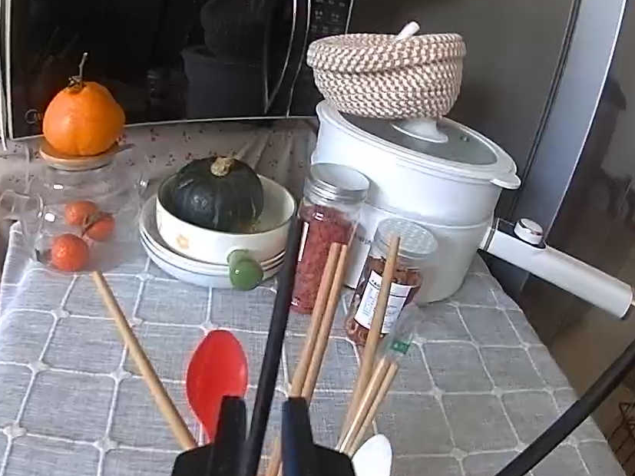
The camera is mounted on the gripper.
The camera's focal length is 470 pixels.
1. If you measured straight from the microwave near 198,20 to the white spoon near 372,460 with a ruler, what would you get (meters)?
approximately 0.504 m
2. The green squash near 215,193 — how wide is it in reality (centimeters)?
approximately 10.5 cm
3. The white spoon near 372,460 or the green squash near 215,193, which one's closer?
the white spoon
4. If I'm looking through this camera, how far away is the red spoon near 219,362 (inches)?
approximately 7.7 in
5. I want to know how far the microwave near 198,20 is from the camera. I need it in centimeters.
approximately 48.3 cm
